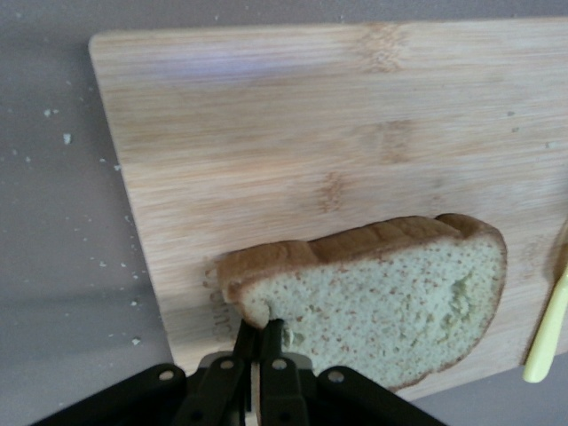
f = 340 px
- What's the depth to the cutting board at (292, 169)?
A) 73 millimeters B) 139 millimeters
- B
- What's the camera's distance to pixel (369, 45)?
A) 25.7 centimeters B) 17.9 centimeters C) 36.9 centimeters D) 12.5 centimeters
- D
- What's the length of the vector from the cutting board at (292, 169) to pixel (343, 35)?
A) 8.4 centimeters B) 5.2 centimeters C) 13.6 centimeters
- B
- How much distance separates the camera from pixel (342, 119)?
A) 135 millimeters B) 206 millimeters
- A
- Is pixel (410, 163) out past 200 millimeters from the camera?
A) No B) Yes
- A
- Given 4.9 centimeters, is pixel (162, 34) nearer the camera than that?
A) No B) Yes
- A
